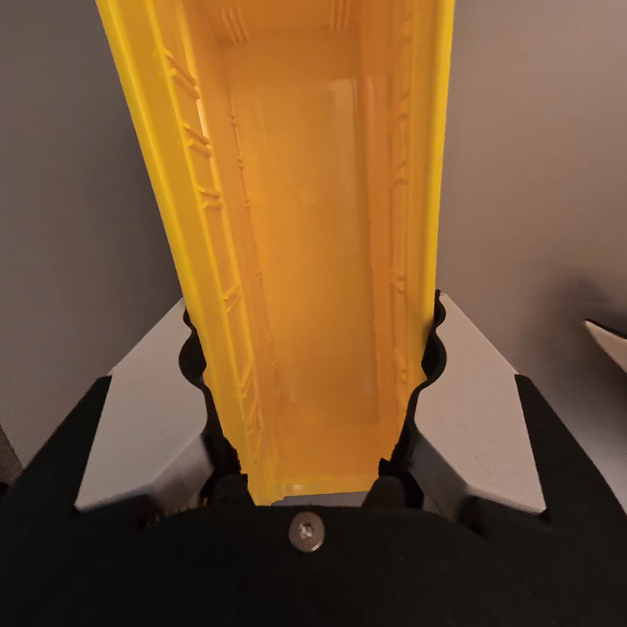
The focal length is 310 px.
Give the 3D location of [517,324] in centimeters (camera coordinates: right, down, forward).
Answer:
(16.5, 0.9, 24.6)

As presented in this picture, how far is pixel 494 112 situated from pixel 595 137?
7.0 cm

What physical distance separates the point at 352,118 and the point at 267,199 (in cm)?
6.7

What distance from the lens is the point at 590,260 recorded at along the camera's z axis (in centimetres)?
22.8

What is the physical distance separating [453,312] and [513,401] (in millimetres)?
42

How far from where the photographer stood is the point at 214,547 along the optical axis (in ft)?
0.16

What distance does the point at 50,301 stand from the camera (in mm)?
262

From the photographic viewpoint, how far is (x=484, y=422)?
0.07m

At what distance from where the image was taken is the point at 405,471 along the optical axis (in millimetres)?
78

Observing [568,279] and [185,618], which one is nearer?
[185,618]

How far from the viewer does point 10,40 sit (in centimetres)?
20.5

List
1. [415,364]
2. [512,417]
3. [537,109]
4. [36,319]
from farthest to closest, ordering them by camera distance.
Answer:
[36,319] → [537,109] → [415,364] → [512,417]

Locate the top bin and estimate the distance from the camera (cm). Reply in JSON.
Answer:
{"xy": [307, 208], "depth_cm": 19.4}

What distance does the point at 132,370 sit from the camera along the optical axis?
88 millimetres

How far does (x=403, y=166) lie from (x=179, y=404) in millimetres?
121

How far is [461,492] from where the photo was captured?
5.9cm

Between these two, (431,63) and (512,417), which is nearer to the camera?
(512,417)

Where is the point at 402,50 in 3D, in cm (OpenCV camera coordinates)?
(3.4, -10.1, 11.9)
